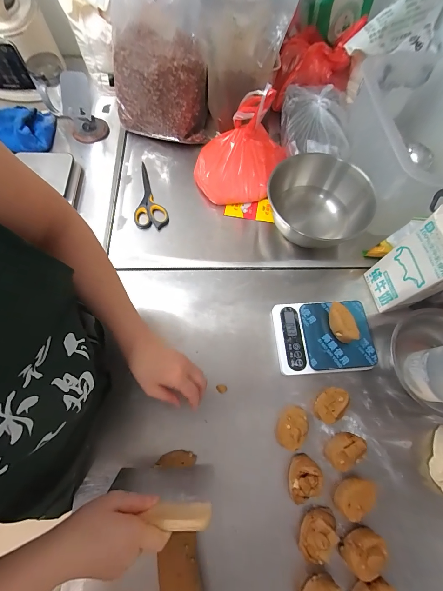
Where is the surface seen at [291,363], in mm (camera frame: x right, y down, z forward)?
(128, 123, 480)

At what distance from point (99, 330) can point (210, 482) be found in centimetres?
30.6

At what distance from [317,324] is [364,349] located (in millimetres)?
91

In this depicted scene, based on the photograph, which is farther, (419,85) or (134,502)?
(419,85)

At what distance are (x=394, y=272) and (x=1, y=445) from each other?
22.85 inches

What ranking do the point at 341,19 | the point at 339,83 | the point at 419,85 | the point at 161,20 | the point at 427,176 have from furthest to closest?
the point at 339,83, the point at 341,19, the point at 419,85, the point at 161,20, the point at 427,176

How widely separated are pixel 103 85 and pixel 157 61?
1.026 feet

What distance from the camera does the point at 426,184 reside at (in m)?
0.44

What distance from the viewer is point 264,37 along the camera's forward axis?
0.53 metres

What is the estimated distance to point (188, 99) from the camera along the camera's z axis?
0.61m

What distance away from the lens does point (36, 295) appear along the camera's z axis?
0.741 feet

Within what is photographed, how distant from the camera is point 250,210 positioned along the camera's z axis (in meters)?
0.63

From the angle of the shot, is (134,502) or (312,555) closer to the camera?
(134,502)

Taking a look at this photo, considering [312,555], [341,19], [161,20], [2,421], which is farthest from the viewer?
[341,19]

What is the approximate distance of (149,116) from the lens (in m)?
0.64

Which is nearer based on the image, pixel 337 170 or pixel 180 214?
pixel 337 170

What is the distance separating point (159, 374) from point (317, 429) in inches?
11.60

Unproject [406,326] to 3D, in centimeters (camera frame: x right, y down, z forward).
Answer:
(36.5, 6.2, 52.1)

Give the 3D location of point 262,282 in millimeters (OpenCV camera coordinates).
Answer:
(88, -28, 571)

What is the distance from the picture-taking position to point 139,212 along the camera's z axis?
61.3 centimetres

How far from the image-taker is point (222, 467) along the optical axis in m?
0.44

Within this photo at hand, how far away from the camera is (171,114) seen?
2.046 feet

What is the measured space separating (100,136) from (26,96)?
236 millimetres
